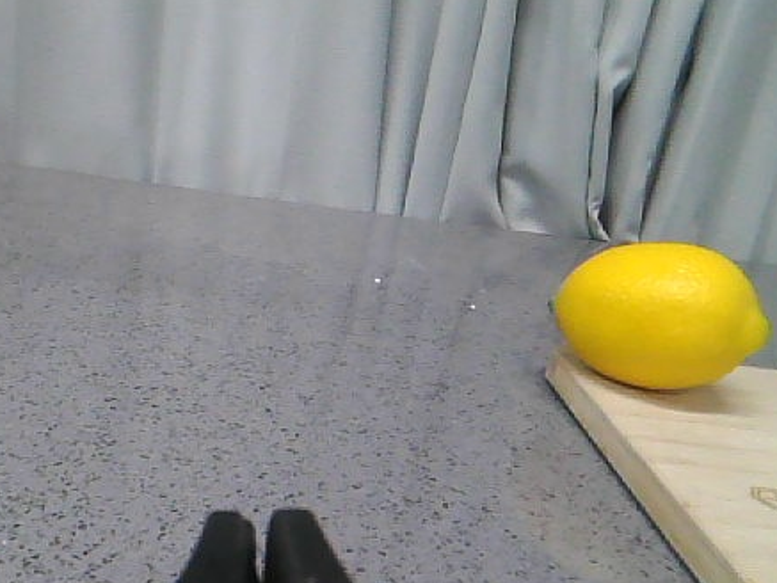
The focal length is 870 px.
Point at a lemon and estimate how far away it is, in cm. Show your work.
Position in the image: (655, 313)
Edges: (661, 242), (661, 388)
Size in pixels = 388 − 242 = 146 px
Actual size ≈ 6.5 cm
Distance from the camera = focal length × actual size ÷ size in pixels = 870 × 6.5 ÷ 146 = 38.7 cm
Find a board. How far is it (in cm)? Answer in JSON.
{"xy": [726, 461], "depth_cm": 34.9}
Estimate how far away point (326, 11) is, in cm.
72.1
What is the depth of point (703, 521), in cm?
30.2
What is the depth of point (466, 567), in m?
0.292
